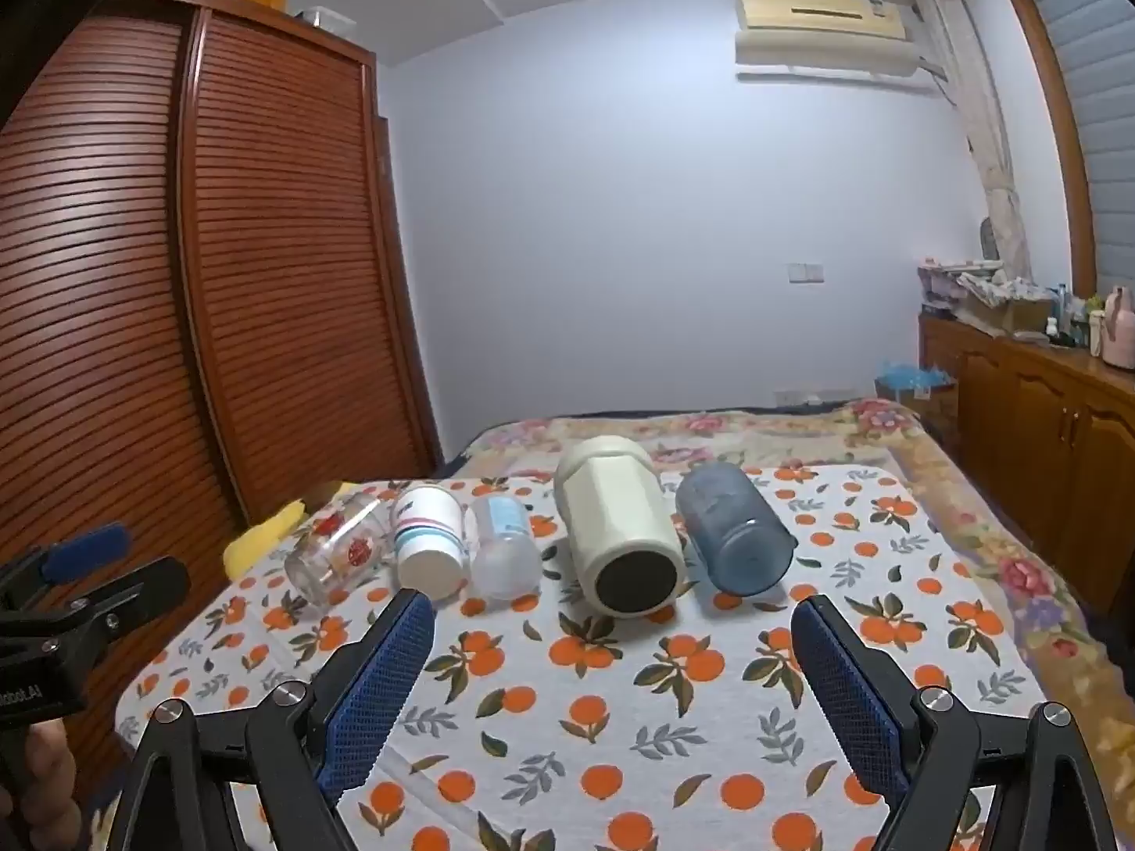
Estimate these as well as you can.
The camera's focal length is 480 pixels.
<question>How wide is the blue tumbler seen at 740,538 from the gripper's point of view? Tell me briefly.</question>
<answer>The blue tumbler seen at 740,538 measures 6.0 centimeters across.</answer>
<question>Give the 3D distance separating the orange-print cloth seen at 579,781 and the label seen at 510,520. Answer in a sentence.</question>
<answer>Going straight from the orange-print cloth seen at 579,781 to the label seen at 510,520 covers 20.7 centimeters.</answer>
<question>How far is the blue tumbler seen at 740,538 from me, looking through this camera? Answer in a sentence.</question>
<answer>The camera is separated from the blue tumbler seen at 740,538 by 30.6 centimeters.</answer>
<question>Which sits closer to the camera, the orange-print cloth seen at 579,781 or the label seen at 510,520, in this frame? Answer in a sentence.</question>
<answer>In the comparison between the orange-print cloth seen at 579,781 and the label seen at 510,520, the closer to the camera is the orange-print cloth.</answer>
